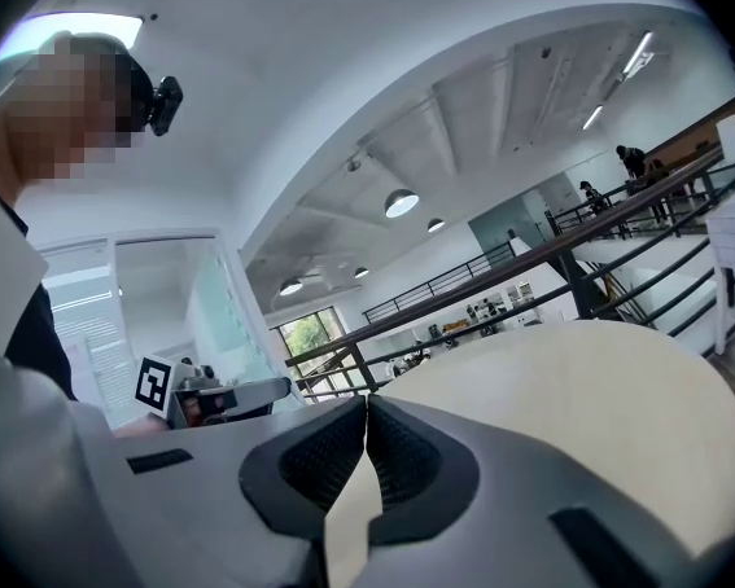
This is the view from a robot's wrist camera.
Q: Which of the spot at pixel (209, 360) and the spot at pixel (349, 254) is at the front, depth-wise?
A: spot at pixel (209, 360)
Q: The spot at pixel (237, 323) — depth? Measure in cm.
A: 150
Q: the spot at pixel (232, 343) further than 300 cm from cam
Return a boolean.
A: False
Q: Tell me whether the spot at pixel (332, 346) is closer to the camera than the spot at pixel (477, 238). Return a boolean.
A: True
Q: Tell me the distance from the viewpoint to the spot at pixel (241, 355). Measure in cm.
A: 141
